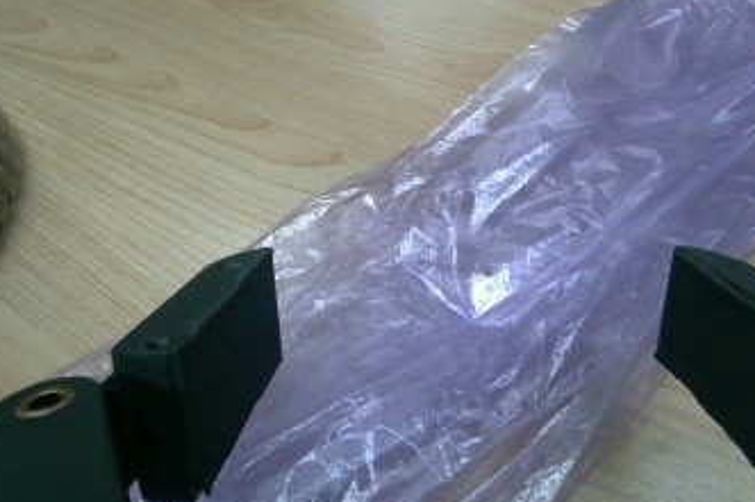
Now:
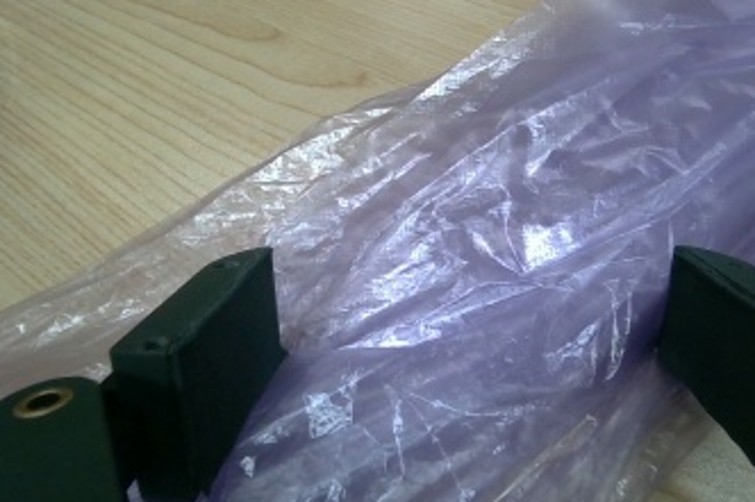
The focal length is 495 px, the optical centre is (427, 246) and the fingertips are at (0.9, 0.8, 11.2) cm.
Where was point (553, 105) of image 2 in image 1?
[493, 172]
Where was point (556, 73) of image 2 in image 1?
[495, 146]
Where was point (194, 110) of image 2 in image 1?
[199, 191]
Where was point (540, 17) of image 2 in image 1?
[482, 96]
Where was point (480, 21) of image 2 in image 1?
[433, 103]
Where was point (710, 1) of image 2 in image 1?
[618, 79]
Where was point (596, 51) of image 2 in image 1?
[527, 125]
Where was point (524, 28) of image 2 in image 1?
[469, 107]
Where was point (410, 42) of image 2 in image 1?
[375, 123]
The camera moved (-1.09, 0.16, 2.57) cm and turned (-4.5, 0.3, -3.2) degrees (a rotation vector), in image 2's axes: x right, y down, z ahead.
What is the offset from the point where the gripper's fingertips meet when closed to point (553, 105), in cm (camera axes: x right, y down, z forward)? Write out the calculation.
Match in image 1: (493, 172)
Lens distortion: small
Without the rotation = (493, 172) rotated by (4.5, -0.3, 3.2) degrees = (496, 136)
Parallax in x = 496 - 553 = -57 px
Pixels from centre = 496 - 427 = 69 px
Depth = (focal length * move right - pixels from centre * move ahead) / parallax = (495 * (-1.09) - 69 * 2.57) / (-57) = (-539.55 - 177.33) / (-57) = -716.88 / (-57) = 12.6 cm
Right of the camera = (x - centre x) * depth / focal length = (553 - 427) * 12.6 / 495 = 3.2 cm
Down from the camera = (y - centre y) * depth / focal length = (105 - 246) * 12.6 / 495 = -3.6 cm
From the fingertips = (right, down, depth) - fingertips = (3.2, -3.6, 12.6) - (0.9, 0.8, 11.2) = (2.3, -4.4, 1.4) cm
Would the fingertips close on that exact spot? no
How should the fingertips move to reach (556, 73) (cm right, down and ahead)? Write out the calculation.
Match in image 1: (495, 146)
Lens distortion: small
Without the rotation = (495, 146) rotated by (4.5, -0.3, 3.2) degrees = (500, 109)
Parallax in x = 500 - 556 = -56 px
Pixels from centre = 500 - 427 = 73 px
Depth = (focal length * move right - pixels from centre * move ahead) / parallax = (495 * (-1.09) - 73 * 2.57) / (-56) = (-539.55 - 187.61) / (-56) = -727.16 / (-56) = 13.0 cm
Right of the camera = (x - centre x) * depth / focal length = (556 - 427) * 13.0 / 495 = 3.4 cm
Down from the camera = (y - centre y) * depth / focal length = (73 - 246) * 13.0 / 495 = -4.5 cm
From the fingertips = (right, down, depth) - fingertips = (3.4, -4.5, 13.0) - (0.9, 0.8, 11.2) = (2.5, -5.3, 1.8) cm
Would the fingertips close on that exact spot? no
